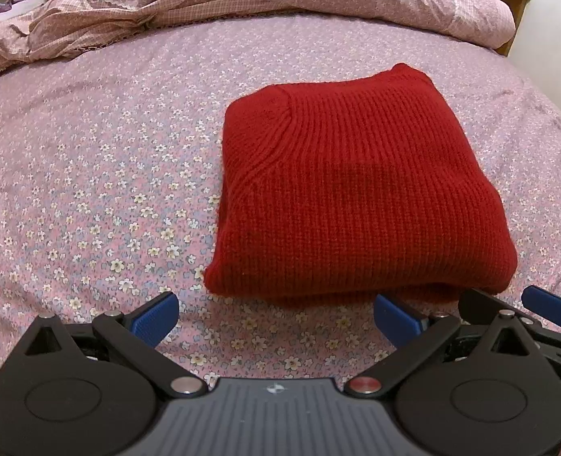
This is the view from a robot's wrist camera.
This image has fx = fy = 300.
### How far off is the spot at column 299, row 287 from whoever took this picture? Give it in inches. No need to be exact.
About 6 in.

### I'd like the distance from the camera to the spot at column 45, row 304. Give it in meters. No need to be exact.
About 0.19 m.

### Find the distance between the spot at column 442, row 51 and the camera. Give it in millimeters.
About 542 mm.

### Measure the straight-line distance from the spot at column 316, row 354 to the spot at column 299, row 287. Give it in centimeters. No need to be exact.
About 6 cm.

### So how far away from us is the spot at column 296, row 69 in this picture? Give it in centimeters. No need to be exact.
About 41 cm.

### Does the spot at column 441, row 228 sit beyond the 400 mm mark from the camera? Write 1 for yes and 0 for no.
0

